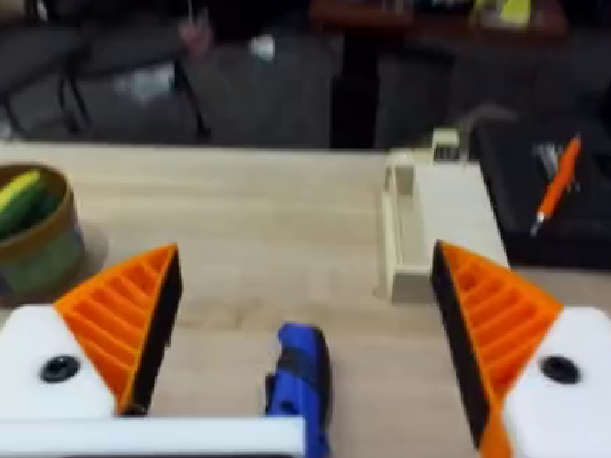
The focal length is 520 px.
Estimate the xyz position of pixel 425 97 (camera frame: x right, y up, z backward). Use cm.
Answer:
(58.9, 65.1, -257.8)

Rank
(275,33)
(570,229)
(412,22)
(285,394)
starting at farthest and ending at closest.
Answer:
1. (275,33)
2. (412,22)
3. (570,229)
4. (285,394)

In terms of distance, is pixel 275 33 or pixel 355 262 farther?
pixel 275 33

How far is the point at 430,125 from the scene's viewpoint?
239.4cm

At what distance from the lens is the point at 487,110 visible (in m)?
2.482

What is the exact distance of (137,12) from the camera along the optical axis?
280.6 centimetres

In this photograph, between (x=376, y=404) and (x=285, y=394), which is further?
(x=376, y=404)

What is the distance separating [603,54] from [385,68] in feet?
4.061

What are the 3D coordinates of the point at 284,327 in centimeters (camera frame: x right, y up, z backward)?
(-2.0, -9.1, -48.0)

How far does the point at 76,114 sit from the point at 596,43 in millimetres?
2874

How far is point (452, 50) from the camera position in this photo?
9.695 ft

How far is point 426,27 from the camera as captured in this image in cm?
135.3

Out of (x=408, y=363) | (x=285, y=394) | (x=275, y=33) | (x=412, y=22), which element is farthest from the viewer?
(x=275, y=33)

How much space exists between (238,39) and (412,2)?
1.895 meters

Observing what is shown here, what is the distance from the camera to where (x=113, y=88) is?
270.1 cm

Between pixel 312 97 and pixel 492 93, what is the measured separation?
0.891 m

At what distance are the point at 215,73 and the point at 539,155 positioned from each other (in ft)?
8.033

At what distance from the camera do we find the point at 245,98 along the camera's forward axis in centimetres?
261.9

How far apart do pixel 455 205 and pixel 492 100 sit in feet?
7.218

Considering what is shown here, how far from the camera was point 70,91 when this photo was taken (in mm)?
2604

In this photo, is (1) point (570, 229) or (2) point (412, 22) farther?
(2) point (412, 22)

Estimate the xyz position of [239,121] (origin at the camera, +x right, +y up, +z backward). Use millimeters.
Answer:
(-311, 509, -2456)

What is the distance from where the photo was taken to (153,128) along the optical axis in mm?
2418
